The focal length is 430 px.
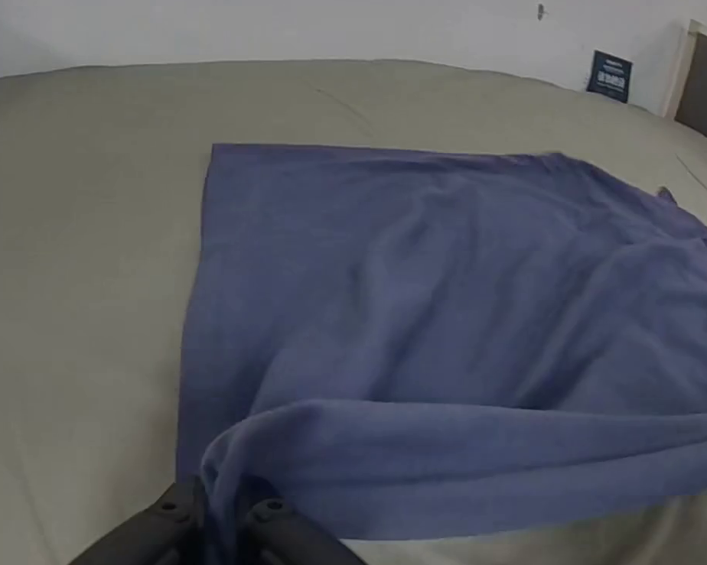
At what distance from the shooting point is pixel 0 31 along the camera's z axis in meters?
0.68

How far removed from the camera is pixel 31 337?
23.4 centimetres

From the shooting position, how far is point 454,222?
366mm

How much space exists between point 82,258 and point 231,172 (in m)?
0.17

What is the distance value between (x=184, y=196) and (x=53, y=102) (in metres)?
0.45

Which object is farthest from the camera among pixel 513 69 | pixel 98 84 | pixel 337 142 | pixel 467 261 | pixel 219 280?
pixel 513 69

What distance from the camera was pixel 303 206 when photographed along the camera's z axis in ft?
1.21

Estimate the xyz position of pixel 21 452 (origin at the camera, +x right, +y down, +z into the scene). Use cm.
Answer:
(-17.7, 9.7, 17.6)

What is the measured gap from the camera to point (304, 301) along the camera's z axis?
11.07 inches

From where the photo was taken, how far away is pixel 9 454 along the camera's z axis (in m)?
0.17

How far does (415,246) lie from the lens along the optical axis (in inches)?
13.09

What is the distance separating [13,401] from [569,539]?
0.34 meters

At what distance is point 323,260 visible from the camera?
31.5cm

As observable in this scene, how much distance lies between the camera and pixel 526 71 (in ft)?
3.51

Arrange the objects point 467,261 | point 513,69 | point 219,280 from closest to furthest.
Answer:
1. point 219,280
2. point 467,261
3. point 513,69

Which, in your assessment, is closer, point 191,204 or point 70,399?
point 70,399

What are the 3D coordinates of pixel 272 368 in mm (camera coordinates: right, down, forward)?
(-44, 48, 237)

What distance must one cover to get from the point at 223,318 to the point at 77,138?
393 mm

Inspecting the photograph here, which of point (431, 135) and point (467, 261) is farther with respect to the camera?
point (431, 135)

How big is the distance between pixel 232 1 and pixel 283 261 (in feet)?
2.69

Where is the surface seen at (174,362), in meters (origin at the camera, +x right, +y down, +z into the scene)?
(-0.106, 0.048, 0.242)

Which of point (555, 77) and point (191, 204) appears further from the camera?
point (555, 77)

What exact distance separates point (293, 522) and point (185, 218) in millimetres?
317
